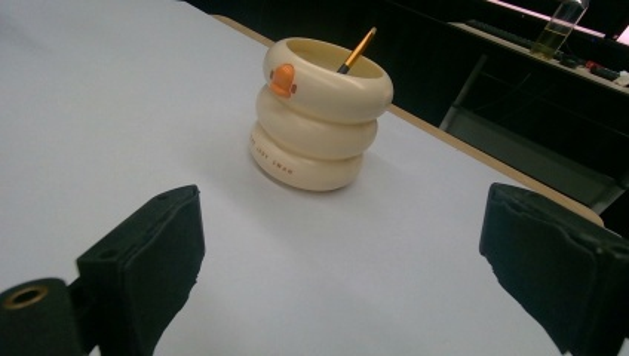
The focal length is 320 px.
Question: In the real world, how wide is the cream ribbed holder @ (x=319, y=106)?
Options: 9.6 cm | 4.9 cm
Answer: 9.6 cm

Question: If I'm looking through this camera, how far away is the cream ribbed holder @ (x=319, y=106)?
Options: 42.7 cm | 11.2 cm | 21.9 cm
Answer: 21.9 cm

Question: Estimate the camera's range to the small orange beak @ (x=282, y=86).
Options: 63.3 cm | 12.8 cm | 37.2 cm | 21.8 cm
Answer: 21.8 cm

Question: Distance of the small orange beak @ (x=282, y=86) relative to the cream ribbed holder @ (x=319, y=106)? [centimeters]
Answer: 2.8 cm.

